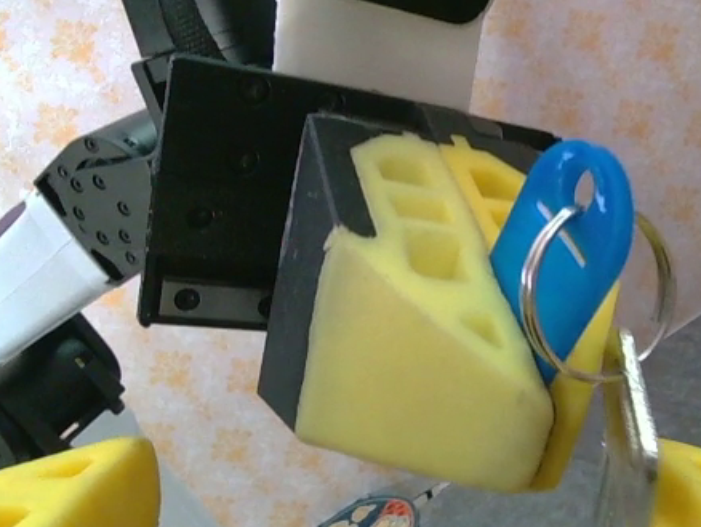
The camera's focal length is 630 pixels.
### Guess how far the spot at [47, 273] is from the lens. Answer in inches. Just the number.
12.6

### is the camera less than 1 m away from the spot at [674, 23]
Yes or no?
yes

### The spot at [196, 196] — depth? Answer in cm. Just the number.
13.7

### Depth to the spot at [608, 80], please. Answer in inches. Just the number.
28.6

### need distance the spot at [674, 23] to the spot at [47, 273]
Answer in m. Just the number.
0.729

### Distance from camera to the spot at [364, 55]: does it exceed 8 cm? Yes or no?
yes

